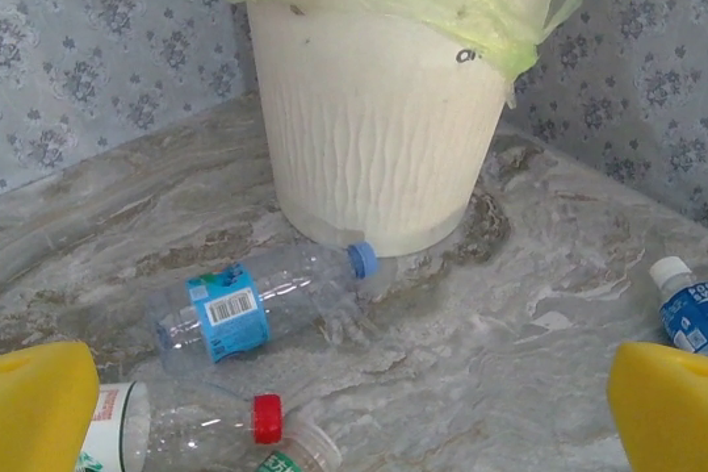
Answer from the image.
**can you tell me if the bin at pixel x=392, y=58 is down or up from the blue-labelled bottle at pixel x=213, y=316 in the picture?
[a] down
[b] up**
[b]

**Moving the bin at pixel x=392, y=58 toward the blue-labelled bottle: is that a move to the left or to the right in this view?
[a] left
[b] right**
[a]

